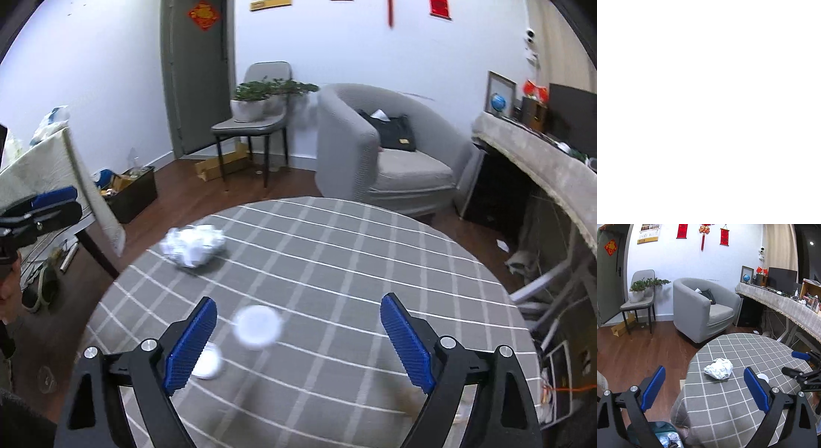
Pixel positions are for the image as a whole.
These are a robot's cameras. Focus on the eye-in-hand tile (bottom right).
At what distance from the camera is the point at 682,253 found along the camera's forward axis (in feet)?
3.62

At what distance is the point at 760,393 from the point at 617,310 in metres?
2.72

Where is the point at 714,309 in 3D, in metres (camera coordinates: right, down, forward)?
(0.065, -0.292, 1.141)

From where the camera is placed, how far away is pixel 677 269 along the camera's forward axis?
1.21 m

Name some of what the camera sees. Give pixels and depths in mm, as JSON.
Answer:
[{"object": "table", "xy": [739, 404], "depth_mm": 180}]

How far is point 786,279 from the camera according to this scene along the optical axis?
1019mm

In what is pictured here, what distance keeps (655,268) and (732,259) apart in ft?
3.76

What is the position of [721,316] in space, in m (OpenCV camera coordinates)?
(0.131, -0.201, 1.075)

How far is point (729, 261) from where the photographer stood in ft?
4.32

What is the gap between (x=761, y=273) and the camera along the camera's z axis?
1.39 meters

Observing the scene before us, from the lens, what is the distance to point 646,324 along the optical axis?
141.9 cm

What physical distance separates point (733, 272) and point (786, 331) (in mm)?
1168

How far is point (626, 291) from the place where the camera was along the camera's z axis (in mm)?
1127

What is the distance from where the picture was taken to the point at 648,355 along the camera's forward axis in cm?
92.1

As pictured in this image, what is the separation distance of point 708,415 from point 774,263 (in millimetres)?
1988

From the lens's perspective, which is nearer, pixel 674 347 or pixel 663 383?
pixel 663 383

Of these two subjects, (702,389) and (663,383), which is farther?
(663,383)

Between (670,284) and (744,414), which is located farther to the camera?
(670,284)
